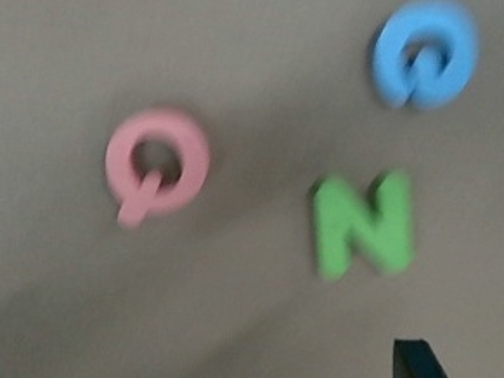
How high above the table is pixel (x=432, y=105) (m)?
0.000
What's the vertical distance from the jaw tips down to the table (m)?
0.062
